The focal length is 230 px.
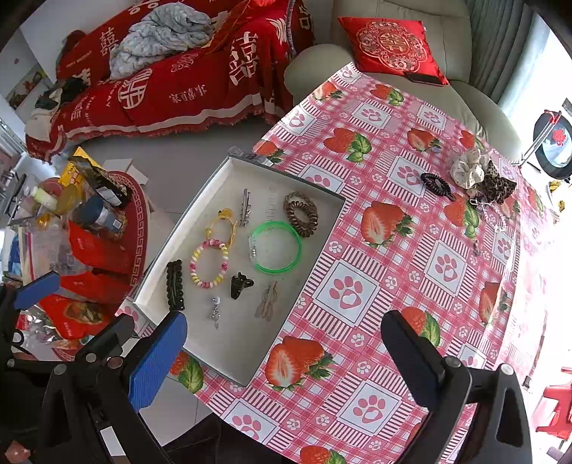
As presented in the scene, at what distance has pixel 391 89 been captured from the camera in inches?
18.98

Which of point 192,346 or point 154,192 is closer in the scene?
point 192,346

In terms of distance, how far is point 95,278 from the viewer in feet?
1.236

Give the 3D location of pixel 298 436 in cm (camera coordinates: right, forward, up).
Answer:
(1.9, 22.4, -27.9)

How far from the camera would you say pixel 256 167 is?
14.36 inches

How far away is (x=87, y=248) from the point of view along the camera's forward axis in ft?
1.381

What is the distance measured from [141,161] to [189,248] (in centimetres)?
121.4

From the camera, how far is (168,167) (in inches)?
44.62

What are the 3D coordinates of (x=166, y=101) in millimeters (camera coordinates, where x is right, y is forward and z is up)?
(-620, 951, 700)

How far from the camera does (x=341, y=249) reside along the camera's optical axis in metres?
0.329

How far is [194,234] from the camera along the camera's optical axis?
1.151ft

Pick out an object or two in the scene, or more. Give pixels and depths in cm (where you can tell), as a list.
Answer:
- beaded bracelet [209,263]
- green bangle [276,247]
- red cushion [387,45]
- strawberry tablecloth [364,292]: 30.0 cm
- thin chain [490,213]
- white tray [229,361]: 27.0 cm

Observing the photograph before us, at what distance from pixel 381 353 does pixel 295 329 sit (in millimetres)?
125

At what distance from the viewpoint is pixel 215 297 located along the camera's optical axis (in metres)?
0.301

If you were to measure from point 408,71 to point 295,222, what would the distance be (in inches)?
34.95

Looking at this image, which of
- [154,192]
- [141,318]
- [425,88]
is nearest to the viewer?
[141,318]

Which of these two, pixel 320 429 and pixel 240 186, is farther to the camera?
pixel 240 186

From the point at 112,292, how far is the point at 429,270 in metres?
0.689
